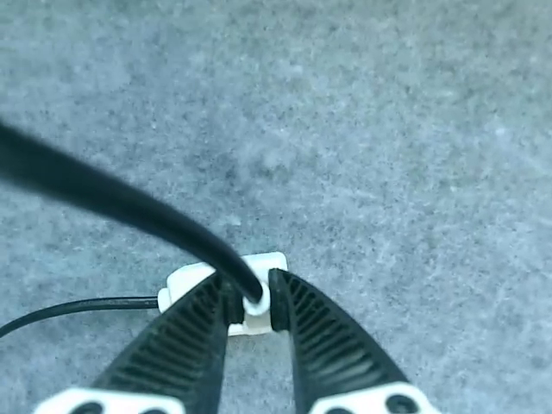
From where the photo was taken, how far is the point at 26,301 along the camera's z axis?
0.608 feet

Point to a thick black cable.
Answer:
[113, 203]

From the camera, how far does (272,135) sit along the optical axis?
0.171 meters

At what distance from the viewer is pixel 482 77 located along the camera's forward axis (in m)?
0.162

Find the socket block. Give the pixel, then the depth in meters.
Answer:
(182,281), 0.161 meters

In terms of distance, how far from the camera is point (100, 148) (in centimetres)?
18.1

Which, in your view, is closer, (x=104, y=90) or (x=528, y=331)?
(x=528, y=331)

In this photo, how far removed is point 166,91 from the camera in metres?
0.177

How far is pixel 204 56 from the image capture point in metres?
0.175

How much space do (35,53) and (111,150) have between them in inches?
2.39

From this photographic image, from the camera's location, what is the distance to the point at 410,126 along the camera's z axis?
0.165m

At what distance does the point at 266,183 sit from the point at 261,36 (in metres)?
0.065

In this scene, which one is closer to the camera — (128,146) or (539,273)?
(539,273)

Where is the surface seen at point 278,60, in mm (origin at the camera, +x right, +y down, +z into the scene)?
(-3, -65, 172)

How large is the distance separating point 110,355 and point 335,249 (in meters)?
0.116

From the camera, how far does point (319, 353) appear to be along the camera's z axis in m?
0.091

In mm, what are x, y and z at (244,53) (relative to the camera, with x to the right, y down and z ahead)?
(-18, -69, 173)

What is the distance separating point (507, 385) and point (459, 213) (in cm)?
7.4
